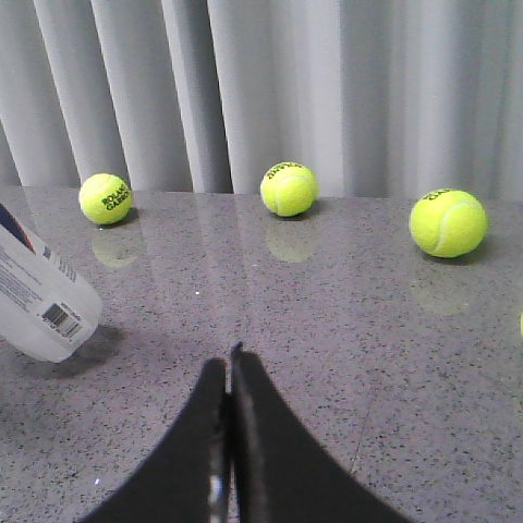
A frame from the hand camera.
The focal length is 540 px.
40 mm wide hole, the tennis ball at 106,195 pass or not nope
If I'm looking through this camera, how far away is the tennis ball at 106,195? The depth of the tennis ball at 106,195 is 69.2 cm.
